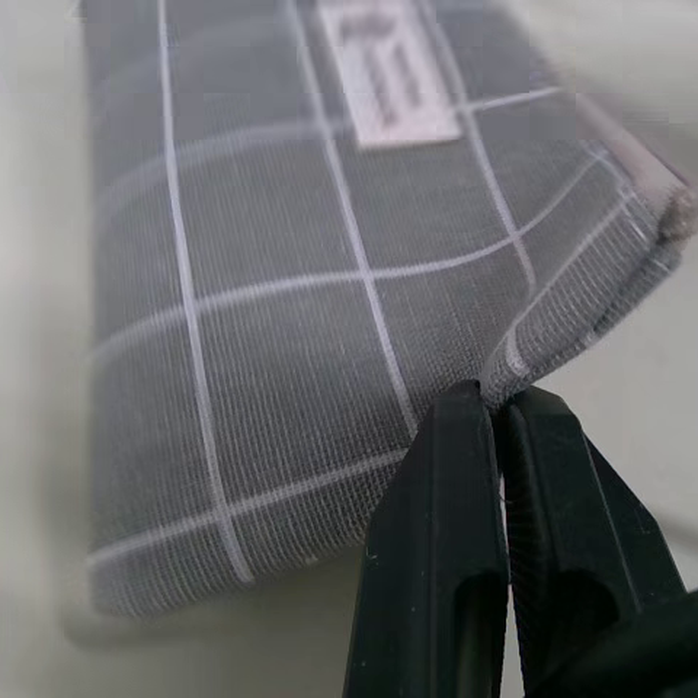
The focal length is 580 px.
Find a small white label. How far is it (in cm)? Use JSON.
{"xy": [383, 54], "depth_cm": 14.1}
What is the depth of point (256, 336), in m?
0.108
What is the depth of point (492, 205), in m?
0.122
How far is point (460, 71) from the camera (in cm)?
14.0
